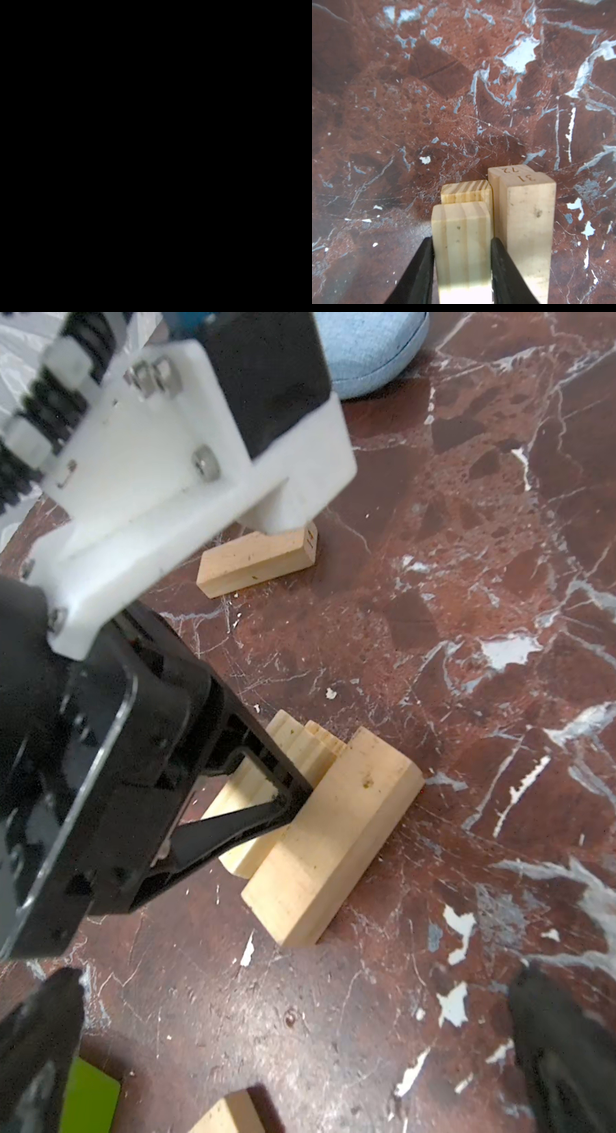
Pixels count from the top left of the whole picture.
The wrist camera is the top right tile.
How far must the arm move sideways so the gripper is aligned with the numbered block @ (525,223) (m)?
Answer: right: 0.031
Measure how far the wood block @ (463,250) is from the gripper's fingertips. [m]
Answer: 0.013
